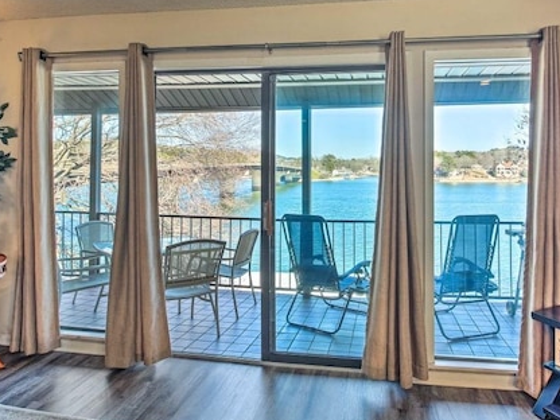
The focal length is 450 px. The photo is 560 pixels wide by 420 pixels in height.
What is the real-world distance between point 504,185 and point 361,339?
1439mm

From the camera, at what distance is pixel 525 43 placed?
9.24 ft

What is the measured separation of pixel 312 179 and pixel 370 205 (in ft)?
1.45

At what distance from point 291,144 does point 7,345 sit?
2.68 meters

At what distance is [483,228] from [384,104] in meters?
1.11

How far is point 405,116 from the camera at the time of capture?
282 centimetres

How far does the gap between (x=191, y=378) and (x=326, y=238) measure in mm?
1316

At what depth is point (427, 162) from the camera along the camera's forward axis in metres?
2.95

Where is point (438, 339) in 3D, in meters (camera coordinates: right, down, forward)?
(1.09, 0.90, 3.17)

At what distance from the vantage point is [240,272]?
3.82 m

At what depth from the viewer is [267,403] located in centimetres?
268

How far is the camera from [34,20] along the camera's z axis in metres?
3.31

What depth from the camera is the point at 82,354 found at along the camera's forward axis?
132 inches

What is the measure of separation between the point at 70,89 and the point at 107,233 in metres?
1.16

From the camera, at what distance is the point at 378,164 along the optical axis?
10.0 feet

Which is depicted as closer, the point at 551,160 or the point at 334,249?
the point at 551,160

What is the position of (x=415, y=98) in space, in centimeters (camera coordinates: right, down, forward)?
(87, -72, 292)

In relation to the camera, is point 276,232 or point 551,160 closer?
point 551,160

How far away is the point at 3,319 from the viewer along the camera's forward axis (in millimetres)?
3482

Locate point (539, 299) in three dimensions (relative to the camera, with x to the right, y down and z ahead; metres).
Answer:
(1.56, 0.54, 2.77)
